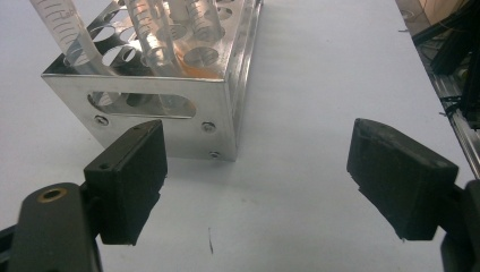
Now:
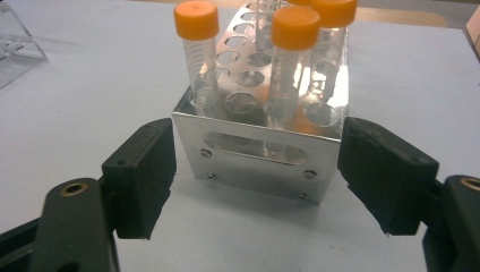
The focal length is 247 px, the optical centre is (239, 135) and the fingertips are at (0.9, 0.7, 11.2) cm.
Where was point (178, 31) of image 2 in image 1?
out of view
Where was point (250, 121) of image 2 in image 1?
[127, 73]
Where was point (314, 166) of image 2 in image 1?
[206, 115]
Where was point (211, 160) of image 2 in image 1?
[109, 127]
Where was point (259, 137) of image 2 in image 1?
[139, 90]
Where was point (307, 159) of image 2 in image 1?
[196, 108]
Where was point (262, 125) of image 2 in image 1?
[138, 74]
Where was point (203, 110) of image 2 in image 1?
[75, 67]
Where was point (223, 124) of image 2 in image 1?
[97, 79]
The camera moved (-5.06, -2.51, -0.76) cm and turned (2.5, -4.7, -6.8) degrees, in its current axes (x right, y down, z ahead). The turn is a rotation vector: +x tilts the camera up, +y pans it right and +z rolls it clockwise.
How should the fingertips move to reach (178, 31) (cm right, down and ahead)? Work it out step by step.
Same point in image 1: out of view, so can't triangulate
Depth ~ 12.0 cm
Right of the camera = (x - centre x) * depth / focal length = (178 - 239) * 12.0 / 247 = -3.0 cm
Down from the camera = (y - centre y) * depth / focal length = (31 - 135) * 12.0 / 247 = -5.1 cm
From the fingertips = (right, down, depth) - fingertips = (-3.0, -5.1, 12.0) - (0.9, 0.7, 11.2) = (-3.9, -5.8, 0.8) cm
Would closing now pinch that exact spot? no
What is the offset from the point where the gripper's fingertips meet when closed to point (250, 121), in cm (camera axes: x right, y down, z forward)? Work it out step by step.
Same point in image 1: (127, 73)
Lens distortion: small
Corrected for the turn = (127, 73) rotated by (-2.5, 4.7, 6.8) degrees = (159, 75)
Shift in x = 159 - 250 = -91 px
Pixels from centre = 159 - 239 = -80 px
Depth = (focal length * move right - pixels from centre * move ahead) / shift = (247 * (-5.06) - (-80) * (-0.76)) / (-91) = (-1249.82 - 60.8) / (-91) = -1310.62 / (-91) = 14.4 cm
Right of the camera = (x - centre x) * depth / focal length = (250 - 239) * 14.4 / 247 = 0.6 cm
Down from the camera = (y - centre y) * depth / focal length = (121 - 135) * 14.4 / 247 = -0.8 cm
From the fingertips = (right, down, depth) - fingertips = (0.6, -0.8, 14.4) - (0.9, 0.7, 11.2) = (-0.3, -1.5, 3.2) cm
Would closing now pinch that exact spot? no
